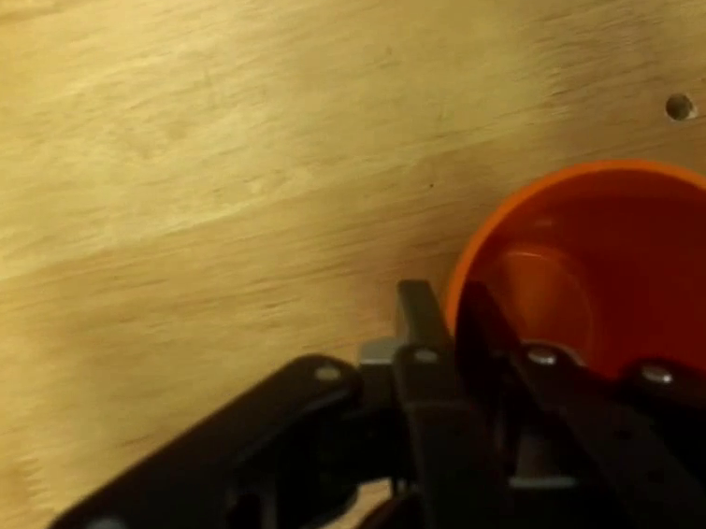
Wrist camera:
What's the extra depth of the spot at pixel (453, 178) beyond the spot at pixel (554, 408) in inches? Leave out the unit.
4.7
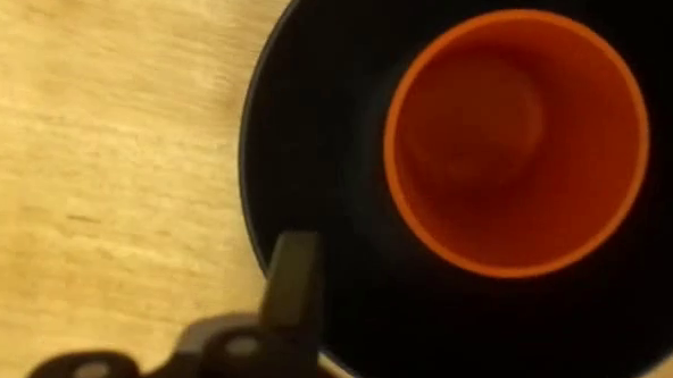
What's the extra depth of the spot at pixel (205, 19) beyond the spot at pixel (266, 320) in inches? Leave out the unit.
7.7
